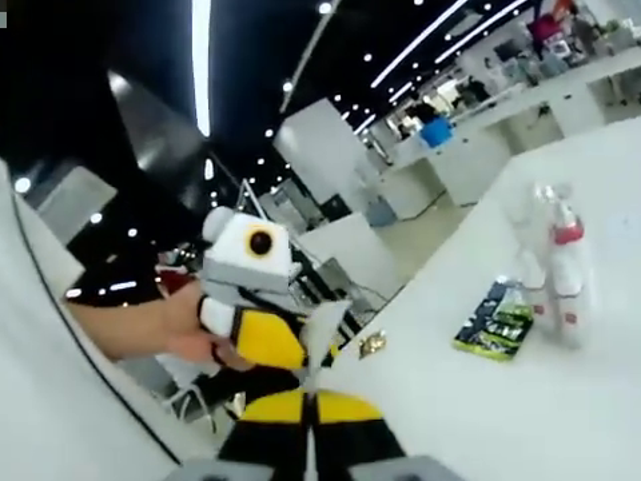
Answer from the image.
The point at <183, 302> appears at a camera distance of 24cm.
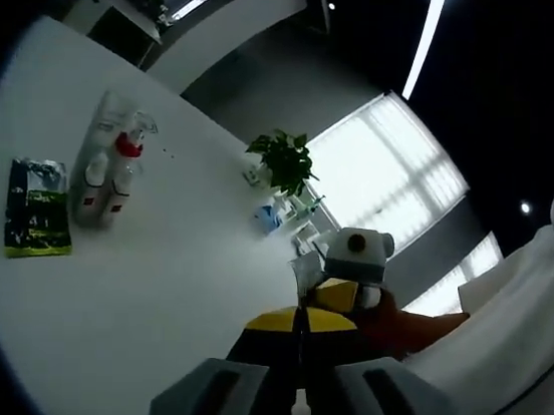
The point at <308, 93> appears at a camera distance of 251cm.
